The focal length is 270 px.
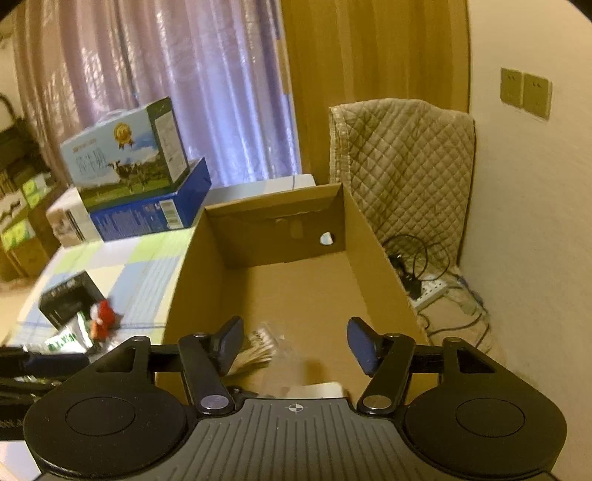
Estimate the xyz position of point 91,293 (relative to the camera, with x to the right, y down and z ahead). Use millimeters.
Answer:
(-371, 67, 406)

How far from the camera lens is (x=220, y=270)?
430mm

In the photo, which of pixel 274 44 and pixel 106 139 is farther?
pixel 274 44

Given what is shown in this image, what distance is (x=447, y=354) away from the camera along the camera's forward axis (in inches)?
2.99

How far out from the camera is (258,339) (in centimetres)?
34.3

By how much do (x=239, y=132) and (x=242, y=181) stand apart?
298 mm

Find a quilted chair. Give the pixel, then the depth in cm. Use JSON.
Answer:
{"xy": [403, 167], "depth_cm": 66.1}

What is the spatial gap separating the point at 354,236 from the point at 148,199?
0.456m

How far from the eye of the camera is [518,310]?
1.733 ft

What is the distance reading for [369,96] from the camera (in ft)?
1.970

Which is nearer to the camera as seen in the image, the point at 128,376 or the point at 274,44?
the point at 128,376

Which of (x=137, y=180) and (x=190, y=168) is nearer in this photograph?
(x=137, y=180)

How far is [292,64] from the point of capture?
549 mm

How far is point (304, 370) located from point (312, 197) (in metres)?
0.240

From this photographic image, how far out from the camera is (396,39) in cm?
49.8

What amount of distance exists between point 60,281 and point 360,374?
2.347 feet

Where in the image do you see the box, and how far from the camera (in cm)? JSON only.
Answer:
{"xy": [306, 296], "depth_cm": 41.2}

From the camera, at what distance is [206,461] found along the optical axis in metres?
0.039

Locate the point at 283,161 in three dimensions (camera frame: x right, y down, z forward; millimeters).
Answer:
(-66, -539, 1520)
